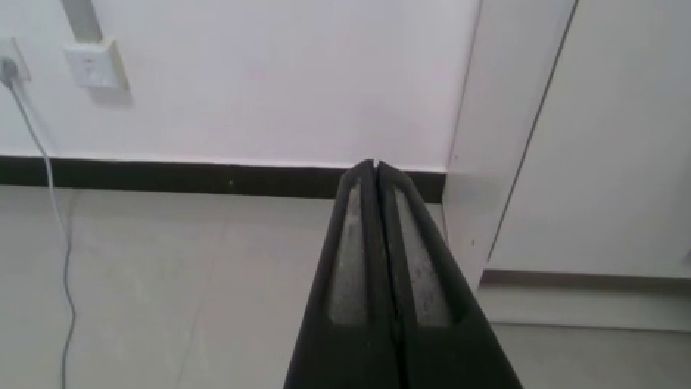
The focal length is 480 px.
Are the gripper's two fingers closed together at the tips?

Yes, the tips of the two fingers are together.

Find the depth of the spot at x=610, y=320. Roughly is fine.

Roughly 62 cm.

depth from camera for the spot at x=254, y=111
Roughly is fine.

Roughly 65 cm.

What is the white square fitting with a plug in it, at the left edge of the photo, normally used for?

Supplying electrical power

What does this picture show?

A dark two-fingered gripper points into a room with a pale tiled floor, a white wall with a dark baseboard, wall outlets with a cable on the left, and a white cabinet on the right.

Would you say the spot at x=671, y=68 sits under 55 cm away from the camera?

Yes.

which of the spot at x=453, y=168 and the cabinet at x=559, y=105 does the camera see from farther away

The spot at x=453, y=168.

